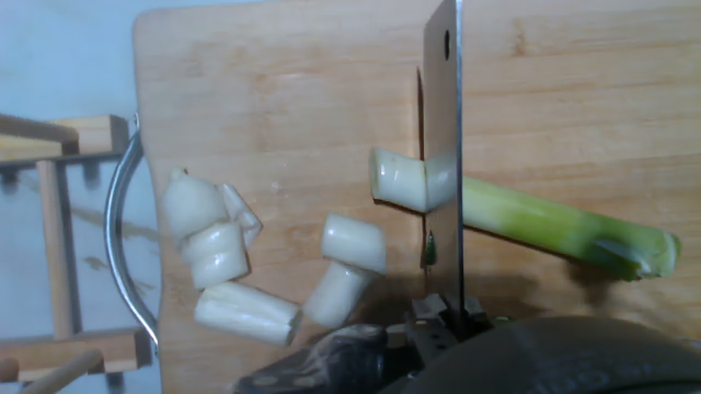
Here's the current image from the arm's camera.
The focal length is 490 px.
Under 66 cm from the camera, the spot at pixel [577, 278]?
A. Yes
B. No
A
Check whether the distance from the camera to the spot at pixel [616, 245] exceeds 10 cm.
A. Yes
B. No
A
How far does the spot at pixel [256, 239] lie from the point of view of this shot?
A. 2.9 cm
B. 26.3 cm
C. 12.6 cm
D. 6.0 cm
B
